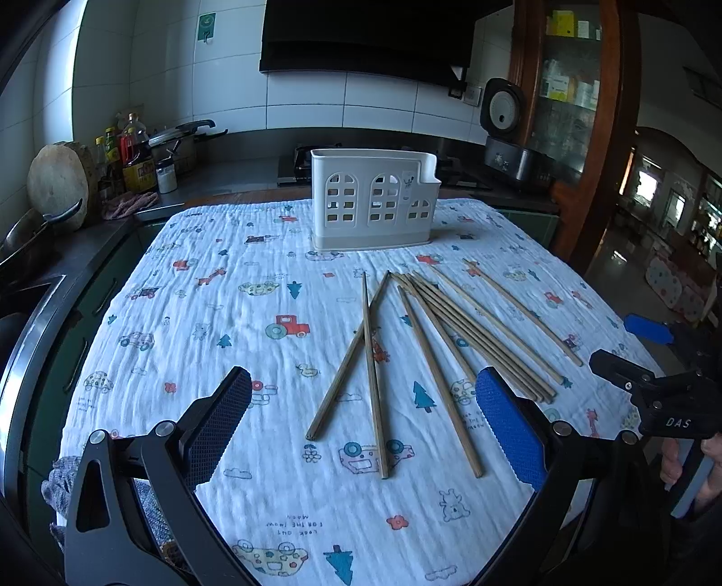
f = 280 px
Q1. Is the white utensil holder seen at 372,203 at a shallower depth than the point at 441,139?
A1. Yes.

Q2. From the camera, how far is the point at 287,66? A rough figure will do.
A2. Approx. 0.79 m.

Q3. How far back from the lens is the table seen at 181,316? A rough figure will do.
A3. Approx. 0.28 m.

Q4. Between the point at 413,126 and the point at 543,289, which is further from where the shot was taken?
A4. The point at 413,126.

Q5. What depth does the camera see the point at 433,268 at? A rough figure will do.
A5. Approx. 0.39 m.

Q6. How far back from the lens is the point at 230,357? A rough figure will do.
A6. Approx. 0.24 m.

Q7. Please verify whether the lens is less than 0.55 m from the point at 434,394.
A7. Yes.

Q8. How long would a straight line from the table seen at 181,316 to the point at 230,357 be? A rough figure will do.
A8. Approx. 0.10 m.

